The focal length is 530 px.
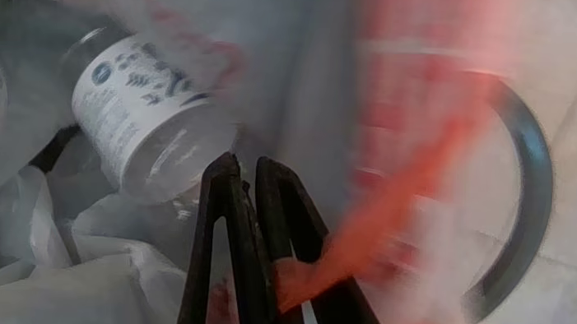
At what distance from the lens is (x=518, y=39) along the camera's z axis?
40.8cm

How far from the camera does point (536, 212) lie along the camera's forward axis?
17.99 inches

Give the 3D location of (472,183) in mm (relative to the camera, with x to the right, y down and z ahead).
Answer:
(141, 18, 443)

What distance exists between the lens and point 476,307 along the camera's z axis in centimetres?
47.5

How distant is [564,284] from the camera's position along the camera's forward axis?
1.588 ft

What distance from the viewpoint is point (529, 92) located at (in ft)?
1.391

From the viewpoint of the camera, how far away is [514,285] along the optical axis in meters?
0.473

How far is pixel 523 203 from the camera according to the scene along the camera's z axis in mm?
453

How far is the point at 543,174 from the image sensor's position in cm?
44.7

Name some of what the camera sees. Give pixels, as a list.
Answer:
- dark grey rim hoop (529,183)
